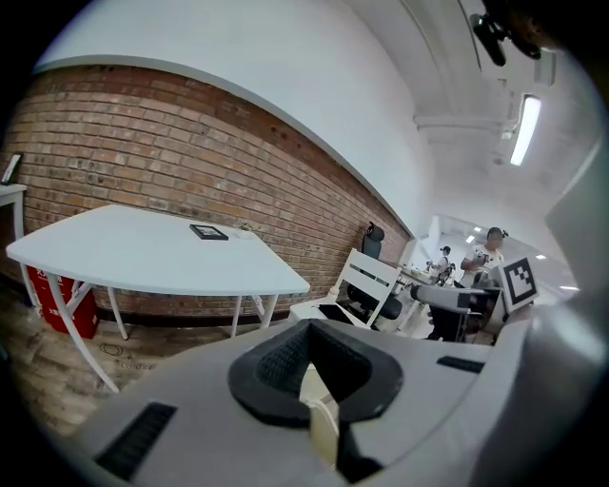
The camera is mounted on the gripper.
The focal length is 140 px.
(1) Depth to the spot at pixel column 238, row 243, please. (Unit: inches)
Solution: roughly 21.5 inches
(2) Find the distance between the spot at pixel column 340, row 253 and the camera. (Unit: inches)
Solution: roughly 54.6 inches
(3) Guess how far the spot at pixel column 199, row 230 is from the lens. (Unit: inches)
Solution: roughly 18.7 inches
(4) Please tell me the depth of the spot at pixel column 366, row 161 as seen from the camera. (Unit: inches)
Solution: roughly 38.7 inches
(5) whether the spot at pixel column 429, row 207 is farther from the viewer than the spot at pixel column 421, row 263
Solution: nope
